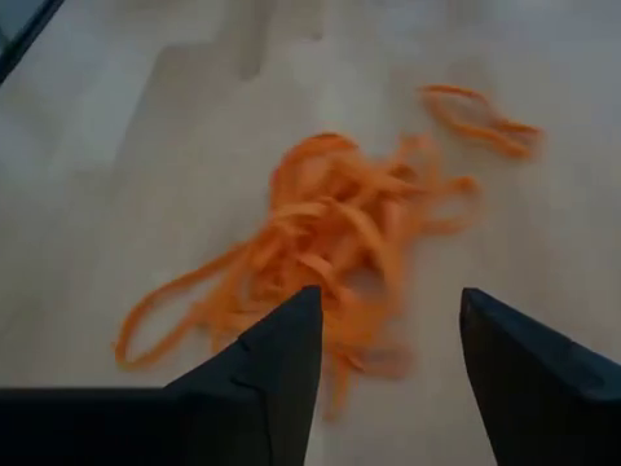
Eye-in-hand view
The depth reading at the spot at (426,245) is 0.197 m.
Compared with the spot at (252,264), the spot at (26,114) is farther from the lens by 0.122 m.
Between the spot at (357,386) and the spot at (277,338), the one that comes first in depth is the spot at (277,338).
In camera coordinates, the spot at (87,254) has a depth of 0.225 m.
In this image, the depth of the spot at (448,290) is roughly 0.181 m.
